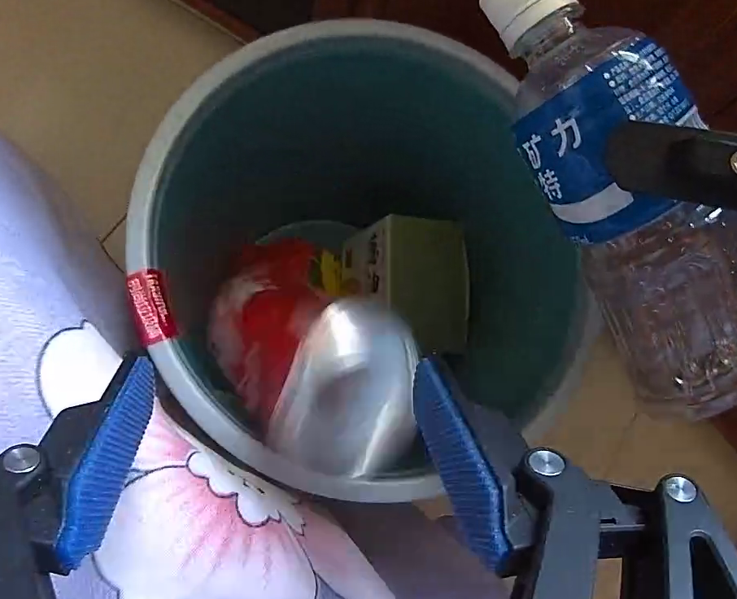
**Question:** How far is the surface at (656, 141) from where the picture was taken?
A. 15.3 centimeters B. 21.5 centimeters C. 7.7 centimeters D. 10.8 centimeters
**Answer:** D

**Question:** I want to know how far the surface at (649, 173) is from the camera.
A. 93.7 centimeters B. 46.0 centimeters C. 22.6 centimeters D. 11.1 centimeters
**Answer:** D

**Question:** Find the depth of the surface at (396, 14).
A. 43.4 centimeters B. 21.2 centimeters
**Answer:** A

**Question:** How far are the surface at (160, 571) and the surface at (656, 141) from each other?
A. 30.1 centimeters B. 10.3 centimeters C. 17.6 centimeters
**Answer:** C

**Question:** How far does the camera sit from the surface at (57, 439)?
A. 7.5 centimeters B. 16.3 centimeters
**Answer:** A

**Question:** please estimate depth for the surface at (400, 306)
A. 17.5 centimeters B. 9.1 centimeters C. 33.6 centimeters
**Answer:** C

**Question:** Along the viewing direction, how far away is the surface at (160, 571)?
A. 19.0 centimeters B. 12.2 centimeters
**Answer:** B

